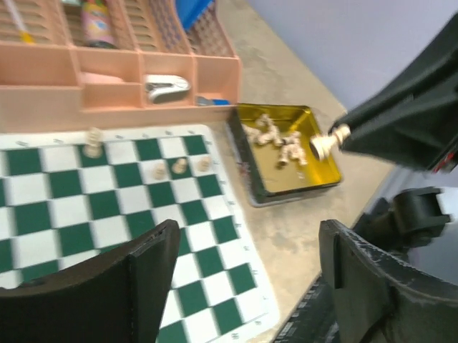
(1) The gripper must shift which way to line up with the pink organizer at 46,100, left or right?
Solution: left
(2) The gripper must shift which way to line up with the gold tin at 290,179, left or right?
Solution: right
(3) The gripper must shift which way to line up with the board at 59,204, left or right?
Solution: left
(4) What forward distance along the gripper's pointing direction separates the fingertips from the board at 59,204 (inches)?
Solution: 5.4
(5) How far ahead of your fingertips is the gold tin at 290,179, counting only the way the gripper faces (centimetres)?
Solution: 29.2
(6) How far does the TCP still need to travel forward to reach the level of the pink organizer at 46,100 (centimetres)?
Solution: 21.8
